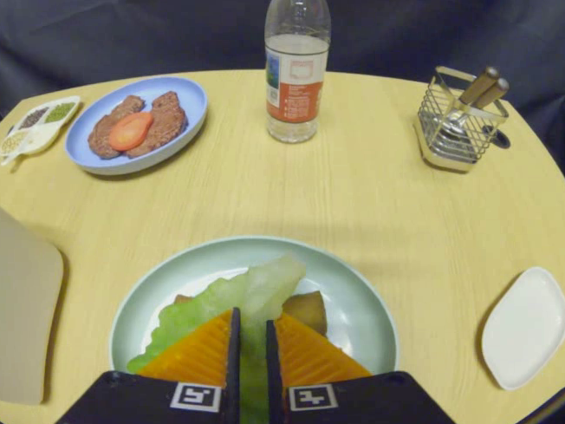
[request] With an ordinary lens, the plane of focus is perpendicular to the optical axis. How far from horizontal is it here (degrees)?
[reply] 33
